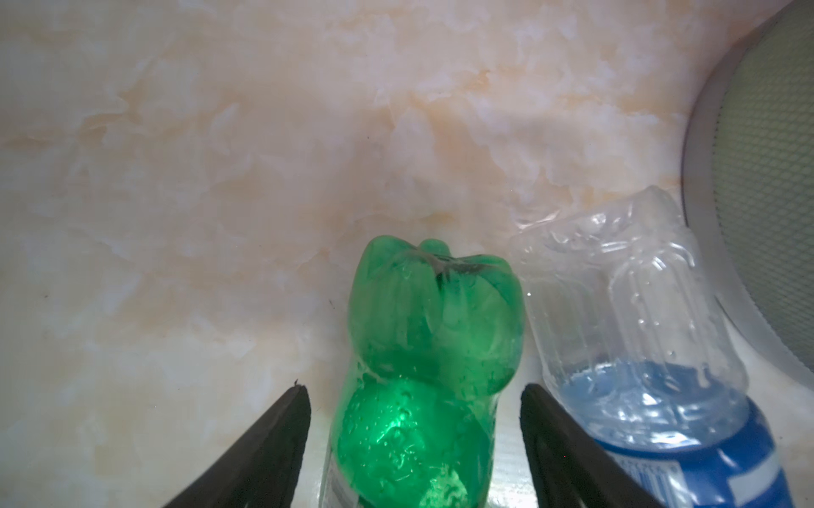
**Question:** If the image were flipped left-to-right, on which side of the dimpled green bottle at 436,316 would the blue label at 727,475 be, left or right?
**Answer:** left

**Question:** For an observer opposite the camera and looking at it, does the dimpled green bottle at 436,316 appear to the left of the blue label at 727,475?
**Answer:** no

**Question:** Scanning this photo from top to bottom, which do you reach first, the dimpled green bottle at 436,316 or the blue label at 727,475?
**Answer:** the dimpled green bottle

